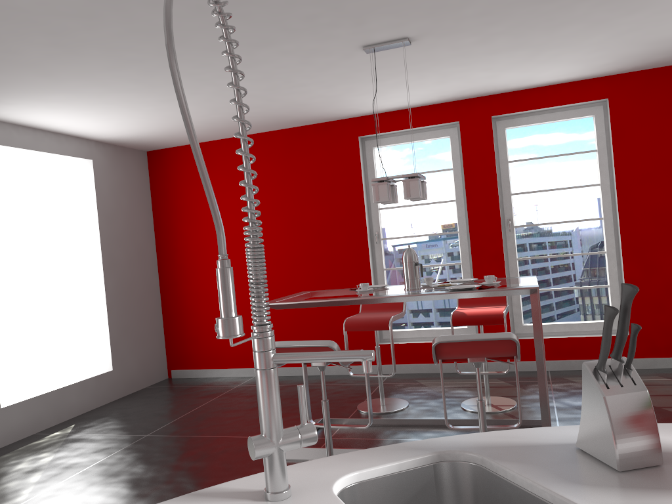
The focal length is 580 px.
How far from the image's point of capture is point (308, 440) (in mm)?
1061

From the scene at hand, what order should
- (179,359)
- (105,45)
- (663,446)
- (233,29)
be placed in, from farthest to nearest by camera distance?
(179,359)
(105,45)
(663,446)
(233,29)

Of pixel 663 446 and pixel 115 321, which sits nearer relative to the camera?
pixel 663 446

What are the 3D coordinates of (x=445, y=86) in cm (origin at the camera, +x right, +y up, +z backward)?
(94, 142, -500)

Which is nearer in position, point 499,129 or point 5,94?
point 5,94

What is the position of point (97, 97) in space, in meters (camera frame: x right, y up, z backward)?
(-1.79, 1.16, -4.37)

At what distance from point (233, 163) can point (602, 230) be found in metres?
3.75

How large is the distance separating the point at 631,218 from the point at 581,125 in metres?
0.96

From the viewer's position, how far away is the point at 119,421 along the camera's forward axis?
196 inches

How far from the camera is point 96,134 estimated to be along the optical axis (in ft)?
18.2

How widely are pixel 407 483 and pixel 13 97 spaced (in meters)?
4.20

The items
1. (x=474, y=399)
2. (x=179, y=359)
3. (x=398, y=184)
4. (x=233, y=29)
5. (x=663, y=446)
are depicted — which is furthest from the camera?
(x=179, y=359)

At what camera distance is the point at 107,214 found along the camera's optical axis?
5.92 meters

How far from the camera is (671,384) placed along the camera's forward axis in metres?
4.55

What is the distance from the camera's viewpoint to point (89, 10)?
2885 millimetres

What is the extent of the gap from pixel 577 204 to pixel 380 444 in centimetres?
301

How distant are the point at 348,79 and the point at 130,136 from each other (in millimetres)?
2488

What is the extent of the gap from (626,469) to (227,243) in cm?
562

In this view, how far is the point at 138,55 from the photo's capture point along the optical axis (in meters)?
3.57

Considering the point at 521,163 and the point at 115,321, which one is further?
the point at 115,321

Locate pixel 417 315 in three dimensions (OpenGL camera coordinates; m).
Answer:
(0.82, -0.64, -5.86)

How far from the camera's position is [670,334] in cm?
506

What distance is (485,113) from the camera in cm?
547
